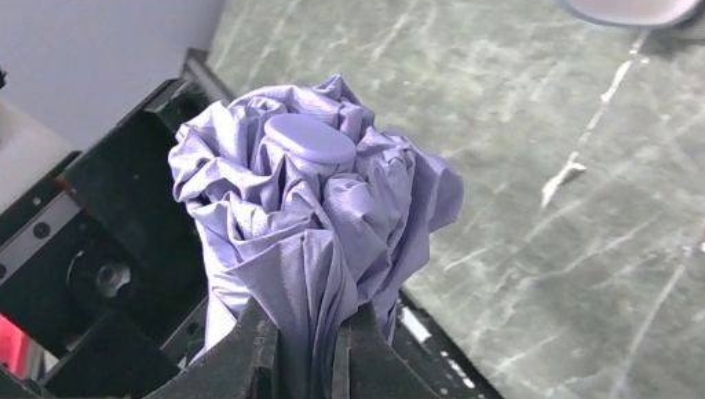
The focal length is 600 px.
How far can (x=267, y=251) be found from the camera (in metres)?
0.117

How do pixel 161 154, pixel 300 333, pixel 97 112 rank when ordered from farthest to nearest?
pixel 97 112 > pixel 161 154 > pixel 300 333

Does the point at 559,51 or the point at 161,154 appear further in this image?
the point at 559,51

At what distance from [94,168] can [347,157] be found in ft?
0.406

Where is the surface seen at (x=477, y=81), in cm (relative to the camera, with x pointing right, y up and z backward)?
(7.9, 7.4, -38.3)

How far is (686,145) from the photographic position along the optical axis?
27.8cm

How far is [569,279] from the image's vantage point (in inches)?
12.53

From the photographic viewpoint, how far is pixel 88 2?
674 mm

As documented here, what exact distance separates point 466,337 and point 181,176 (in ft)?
0.882

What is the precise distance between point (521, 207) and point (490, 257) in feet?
0.120

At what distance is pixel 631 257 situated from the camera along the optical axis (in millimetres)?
293

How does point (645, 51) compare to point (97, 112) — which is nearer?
point (645, 51)

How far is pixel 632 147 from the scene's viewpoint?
0.980 ft

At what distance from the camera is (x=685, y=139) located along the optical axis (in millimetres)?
279

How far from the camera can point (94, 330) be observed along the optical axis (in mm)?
220

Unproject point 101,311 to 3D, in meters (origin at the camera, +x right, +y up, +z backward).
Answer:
(-0.098, -0.044, -0.229)

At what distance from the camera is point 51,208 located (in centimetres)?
21.2

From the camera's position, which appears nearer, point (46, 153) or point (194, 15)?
point (46, 153)

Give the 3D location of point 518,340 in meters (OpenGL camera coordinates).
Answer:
(0.094, -0.081, -0.339)

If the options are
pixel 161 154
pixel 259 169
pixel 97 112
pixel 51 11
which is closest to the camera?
pixel 259 169

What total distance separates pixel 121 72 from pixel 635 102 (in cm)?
61.9

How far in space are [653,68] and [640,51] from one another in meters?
0.012

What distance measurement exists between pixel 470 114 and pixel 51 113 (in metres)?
0.553
